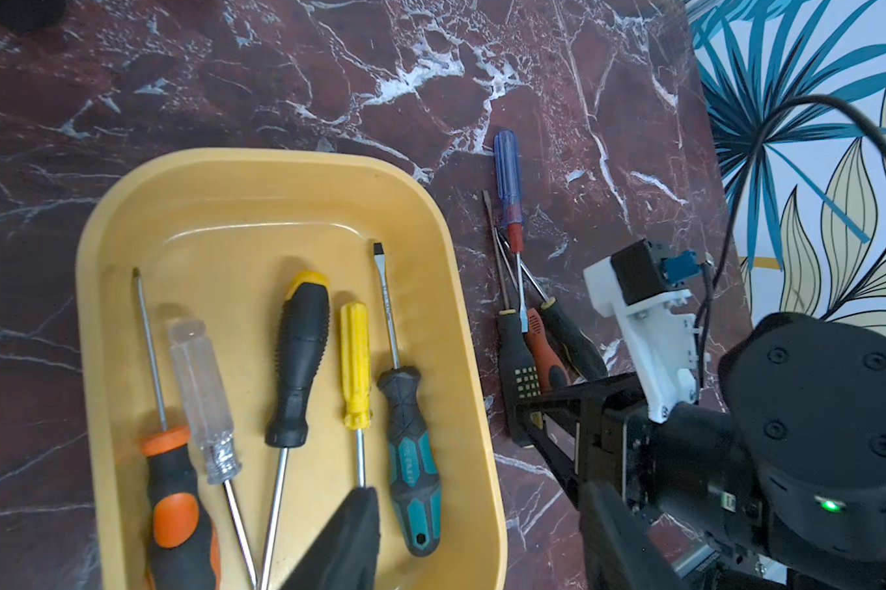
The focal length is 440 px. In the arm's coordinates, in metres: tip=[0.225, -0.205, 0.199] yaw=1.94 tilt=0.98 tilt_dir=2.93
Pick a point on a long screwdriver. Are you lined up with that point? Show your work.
Long screwdriver: at (183, 550)
Going straight down, the gripper lands at: (265, 442)
Error right in the image ≈ -0.031 m
Error up in the image ≈ -0.037 m
Image right, in the arm's axes = (cos(yaw), sin(yaw)) = (cos(1.94), sin(1.94)) = (-0.361, 0.933)
Image up, in the arm's axes = (-sin(yaw), cos(yaw)) = (-0.933, -0.361)
Move = error right × image right + error up × image up = -0.031 × (-0.361, 0.933) + (-0.037) × (-0.933, -0.361) = (0.046, -0.016) m
New position = tip + move = (0.225, -0.205) + (0.046, -0.016) = (0.271, -0.221) m
Length of the move = √(0.046² + (-0.016)²) = 0.049 m
Lined up (within 0.02 m)? 0.049 ≥ 0.02, so no
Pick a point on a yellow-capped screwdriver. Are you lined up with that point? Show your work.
Yellow-capped screwdriver: at (357, 355)
Going straight down, the gripper lands at: (265, 442)
Error right in the image ≈ 0.043 m
Error up in the image ≈ 0.042 m
Image right, in the arm's axes = (cos(yaw), sin(yaw)) = (cos(1.94), sin(1.94)) = (-0.361, 0.933)
Image up, in the arm's axes = (-sin(yaw), cos(yaw)) = (-0.933, -0.361)
Move = error right × image right + error up × image up = 0.043 × (-0.361, 0.933) + 0.042 × (-0.933, -0.361) = (-0.055, 0.025) m
New position = tip + move = (0.225, -0.205) + (-0.055, 0.025) = (0.170, -0.180) m
Length of the move = √((-0.055)² + 0.025²) = 0.060 m
Lined up (within 0.02 m)? 0.060 ≥ 0.02, so no
